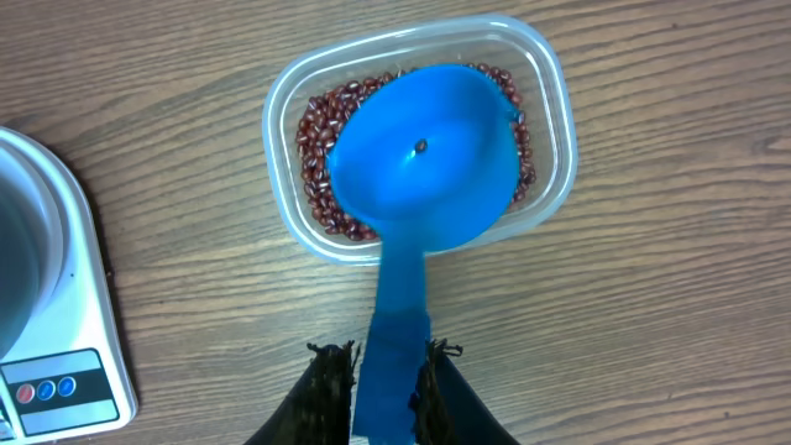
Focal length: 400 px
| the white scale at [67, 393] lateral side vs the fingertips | left |
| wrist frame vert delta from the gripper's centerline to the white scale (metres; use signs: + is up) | -0.148 |
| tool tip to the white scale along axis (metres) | 0.123 |
